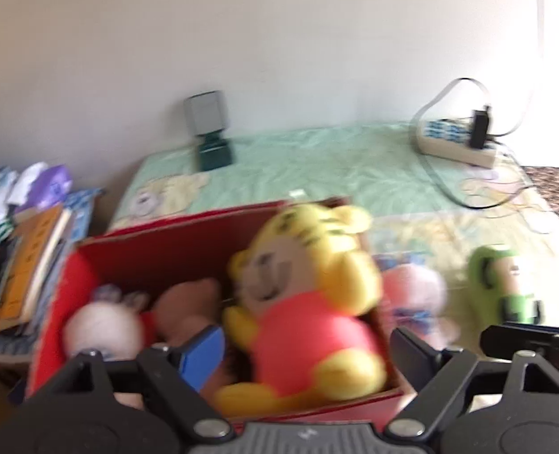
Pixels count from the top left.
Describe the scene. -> A red box holding several soft toys, including a large yellow tiger, sits in front of a table with a pale green patterned cover. More soft toys lie to the right of the box, and a power strip and a small dark green stand are farther back. Books and other items are piled on the left, and a plain pale wall is behind.
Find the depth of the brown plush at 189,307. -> 29.2 centimeters
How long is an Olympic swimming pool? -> 50 metres.
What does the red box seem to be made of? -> Probably cardboard.
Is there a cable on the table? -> Yes, a dark cable runs across the table on the right.
